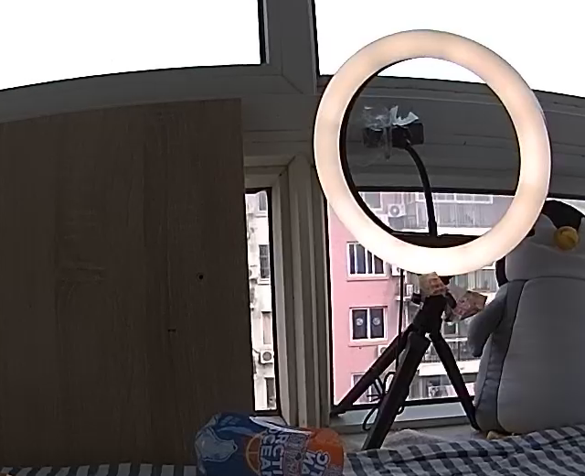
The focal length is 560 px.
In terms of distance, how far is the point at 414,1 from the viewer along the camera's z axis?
29.64 inches

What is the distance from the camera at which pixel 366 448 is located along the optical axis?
0.546 metres

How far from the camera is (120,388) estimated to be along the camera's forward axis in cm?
56.0

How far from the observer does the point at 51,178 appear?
0.598m

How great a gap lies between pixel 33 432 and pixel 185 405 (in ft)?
0.574

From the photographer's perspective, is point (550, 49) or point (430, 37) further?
point (550, 49)

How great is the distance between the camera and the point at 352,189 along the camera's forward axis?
2.053 feet

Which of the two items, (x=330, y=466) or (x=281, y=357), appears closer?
(x=330, y=466)

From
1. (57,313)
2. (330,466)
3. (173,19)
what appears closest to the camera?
(330,466)

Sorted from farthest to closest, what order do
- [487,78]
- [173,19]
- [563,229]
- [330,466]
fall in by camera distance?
[173,19] > [563,229] > [487,78] > [330,466]

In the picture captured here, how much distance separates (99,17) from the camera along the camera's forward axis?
687 mm

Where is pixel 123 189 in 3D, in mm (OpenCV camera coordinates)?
(-184, -57, 603)

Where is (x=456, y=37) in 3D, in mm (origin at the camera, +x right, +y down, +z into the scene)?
(156, -198, 507)

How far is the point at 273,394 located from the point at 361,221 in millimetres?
255

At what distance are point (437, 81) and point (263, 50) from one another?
21.9cm

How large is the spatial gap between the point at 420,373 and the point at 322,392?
139 millimetres

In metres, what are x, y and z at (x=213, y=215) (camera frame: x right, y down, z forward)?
(-0.085, -0.025, 0.606)

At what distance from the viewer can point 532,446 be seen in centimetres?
52.1

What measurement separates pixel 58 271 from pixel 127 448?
0.207 meters

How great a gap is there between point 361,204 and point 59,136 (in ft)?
1.158

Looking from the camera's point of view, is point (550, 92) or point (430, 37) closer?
point (430, 37)

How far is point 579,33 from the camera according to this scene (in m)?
0.789

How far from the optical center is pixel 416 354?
1.928ft
